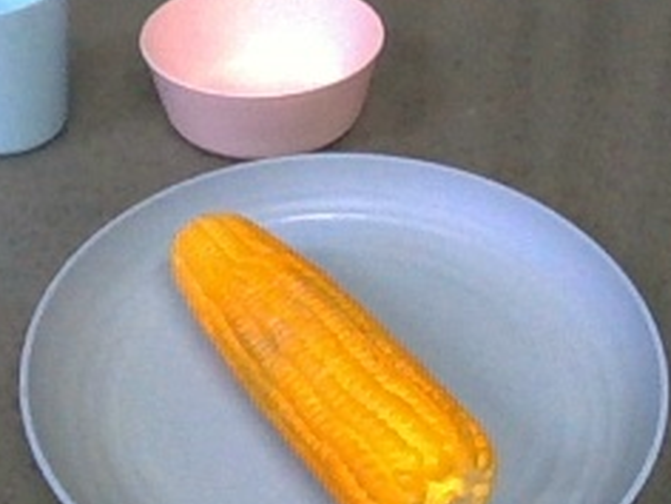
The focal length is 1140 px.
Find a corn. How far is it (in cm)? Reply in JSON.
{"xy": [334, 374], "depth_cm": 36.5}
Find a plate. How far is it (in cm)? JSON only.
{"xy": [575, 439], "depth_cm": 39.5}
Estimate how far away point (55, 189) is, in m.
0.535
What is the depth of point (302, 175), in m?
0.502
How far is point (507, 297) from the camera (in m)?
0.458
